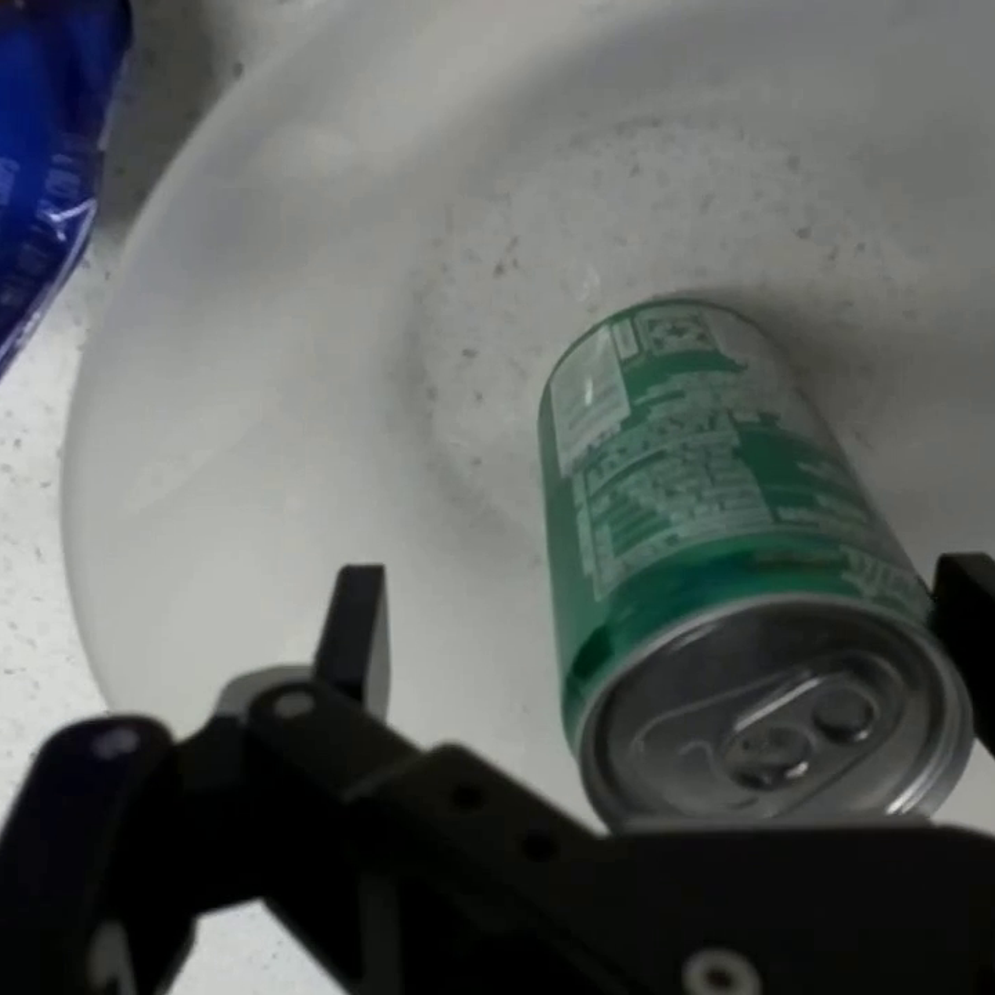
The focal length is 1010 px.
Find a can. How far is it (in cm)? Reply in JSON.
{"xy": [764, 688], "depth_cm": 13.6}
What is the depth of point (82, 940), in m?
0.080
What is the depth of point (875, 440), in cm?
23.4
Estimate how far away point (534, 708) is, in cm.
26.1
